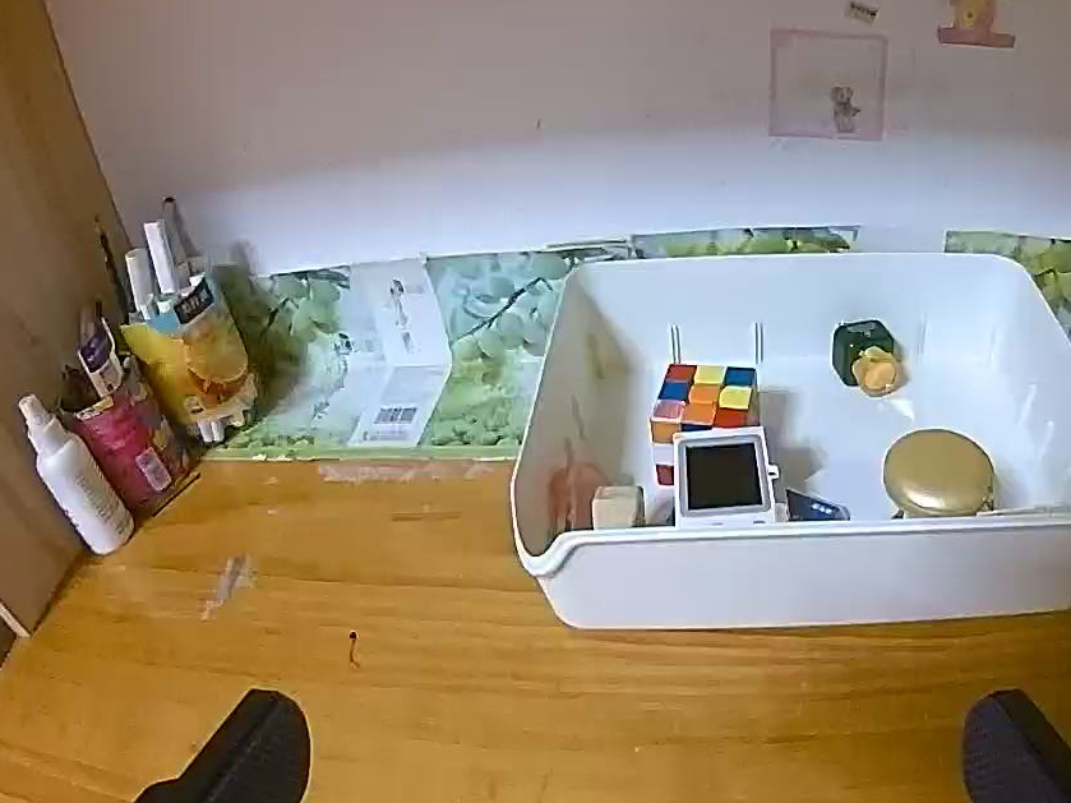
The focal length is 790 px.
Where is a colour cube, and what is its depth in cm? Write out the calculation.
Location: (700, 393)
Edges: (650, 425), (751, 425)
Apparent size = 751 - 650 = 101 px
Real size: about 5.7 cm
Depth = focal length * real size / apparent size = 790 * 5.7 / 101 = 44.6 cm
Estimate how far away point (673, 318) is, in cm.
54.0
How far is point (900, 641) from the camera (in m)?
0.383
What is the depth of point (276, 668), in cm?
41.3
